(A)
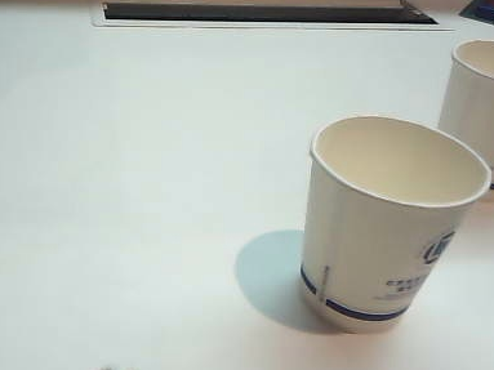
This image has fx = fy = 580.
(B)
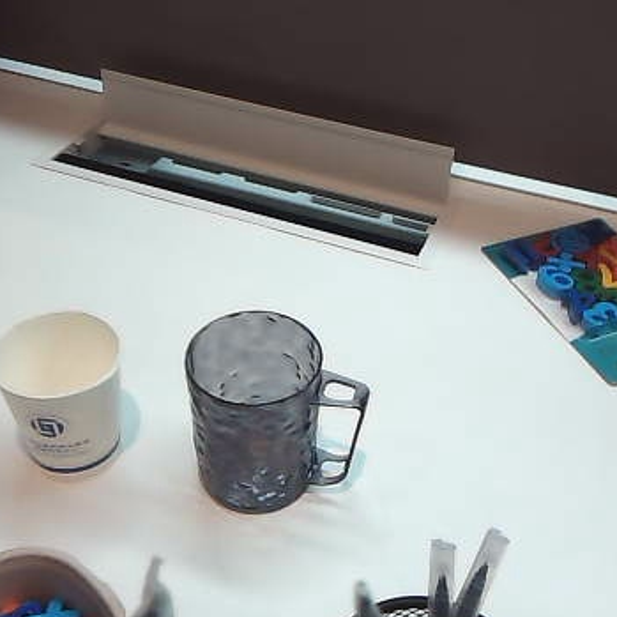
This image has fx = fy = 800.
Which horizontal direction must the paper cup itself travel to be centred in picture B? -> Right
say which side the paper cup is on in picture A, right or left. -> Right
